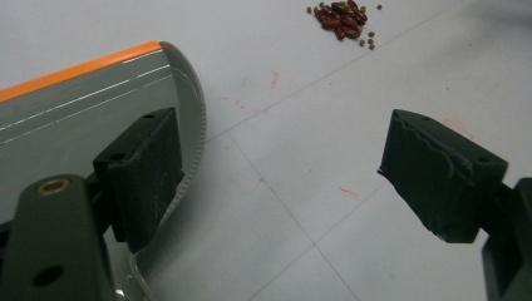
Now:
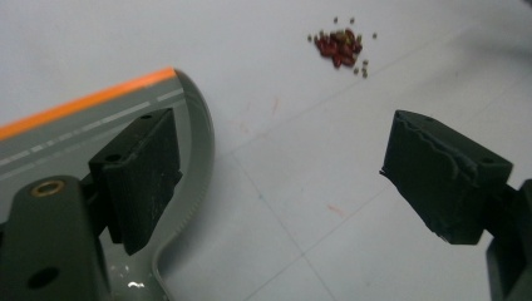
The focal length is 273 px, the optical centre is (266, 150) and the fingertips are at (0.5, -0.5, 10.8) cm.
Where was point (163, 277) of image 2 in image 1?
[146, 277]
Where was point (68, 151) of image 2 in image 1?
[38, 129]
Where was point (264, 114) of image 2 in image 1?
[262, 89]
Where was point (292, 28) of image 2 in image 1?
out of view
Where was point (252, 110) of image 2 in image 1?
[249, 86]
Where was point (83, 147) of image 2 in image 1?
[55, 124]
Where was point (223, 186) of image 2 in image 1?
[218, 168]
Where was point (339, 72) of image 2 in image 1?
[343, 44]
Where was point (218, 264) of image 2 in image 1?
[215, 258]
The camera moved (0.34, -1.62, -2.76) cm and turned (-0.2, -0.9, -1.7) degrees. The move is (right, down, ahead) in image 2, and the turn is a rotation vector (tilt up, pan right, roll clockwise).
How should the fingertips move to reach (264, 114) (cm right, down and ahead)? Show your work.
Same point in image 1: (262, 89)
Lens distortion: small
With the camera's turn undone = (262, 89) rotated by (0.2, 0.9, 1.7) degrees = (268, 88)
Disparity in y = 88 - 114 = -26 px
Pixels from centre = 88 - 150 = -62 px
Depth = (focal length × move down - pixels from centre × move ahead) / disparity = (273 × (-1.62) - (-62) × (-2.76)) / (-26) = (-442.26 - 171.12) / (-26) = -613.38 / (-26) = 23.6 cm
Right of the camera = (x - centre x) × depth / focal length = (264 - 266) × 23.6 / 273 = -0.2 cm
Down from the camera = (y - centre y) × depth / focal length = (114 - 150) × 23.6 / 273 = -3.1 cm
Offset = (right, down, depth) - fingertips = (-0.2, -3.1, 23.6) - (0.5, -0.5, 10.8) = (-0.7, -2.6, 12.8) cm
Would the fingertips close on that exact spot? no
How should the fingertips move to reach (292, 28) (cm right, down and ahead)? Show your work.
Same point in image 1: out of view, so can't triangulate
Depth ≈ 29.0 cm
Right of the camera ≈ 2.9 cm
Down from the camera ≈ -13.1 cm
Offset = (right, down, depth) - fingertips = (2.9, -13.1, 29.0) - (0.5, -0.5, 10.8) = (2.4, -12.6, 18.2) cm
Would the fingertips close on that exact spot? no
